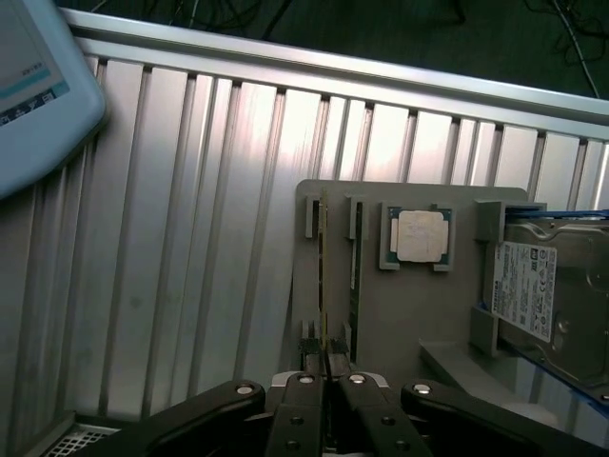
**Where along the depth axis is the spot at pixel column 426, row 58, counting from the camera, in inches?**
It's roughly 45.9 in from the lens.

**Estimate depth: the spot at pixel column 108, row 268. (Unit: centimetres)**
It's about 33.7 cm away.

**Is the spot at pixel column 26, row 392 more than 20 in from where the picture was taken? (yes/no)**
No

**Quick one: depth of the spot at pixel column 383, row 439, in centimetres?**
Looks like 7.7 cm.

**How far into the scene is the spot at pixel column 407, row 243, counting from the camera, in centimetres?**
Somewhere near 31.8 cm.

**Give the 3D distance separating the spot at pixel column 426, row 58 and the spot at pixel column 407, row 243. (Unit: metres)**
Somewhere around 1.057 m.

